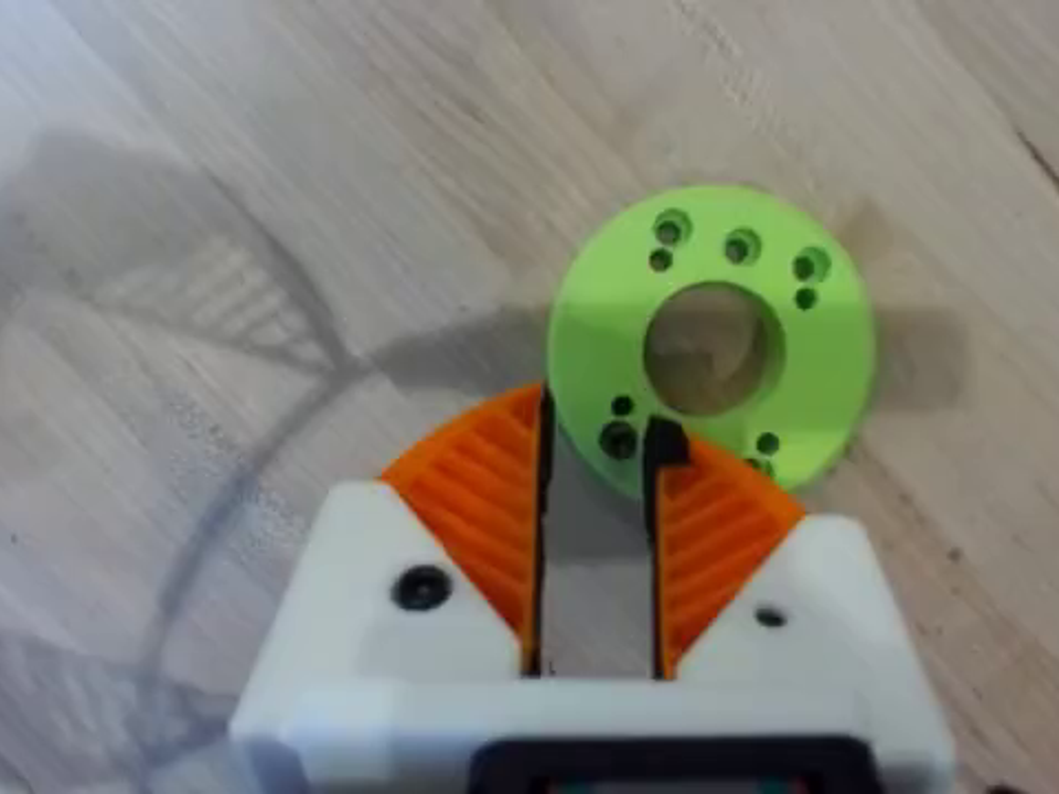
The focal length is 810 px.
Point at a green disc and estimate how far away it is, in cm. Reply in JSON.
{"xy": [700, 234], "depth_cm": 21.1}
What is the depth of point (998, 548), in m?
0.24
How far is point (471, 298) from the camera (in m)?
0.23
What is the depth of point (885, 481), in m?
0.23
